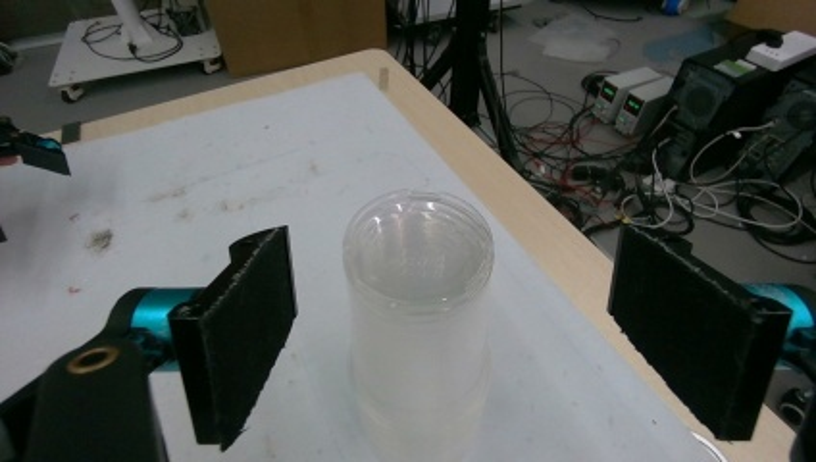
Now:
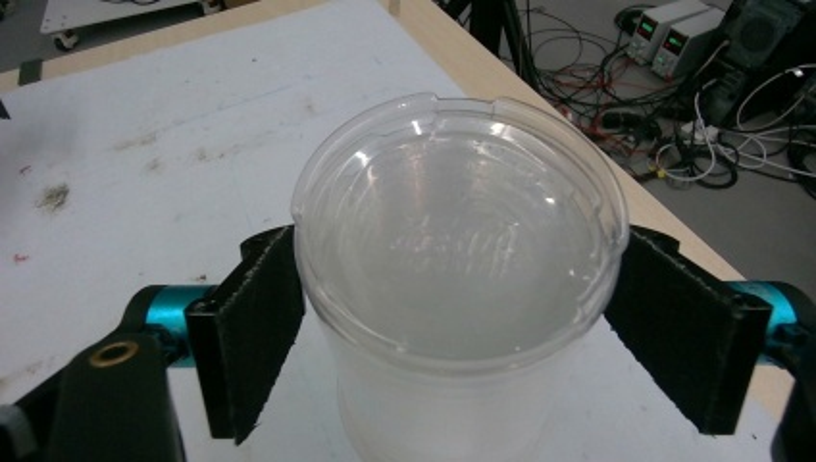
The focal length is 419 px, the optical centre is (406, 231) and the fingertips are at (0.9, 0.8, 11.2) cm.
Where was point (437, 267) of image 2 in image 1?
[409, 273]
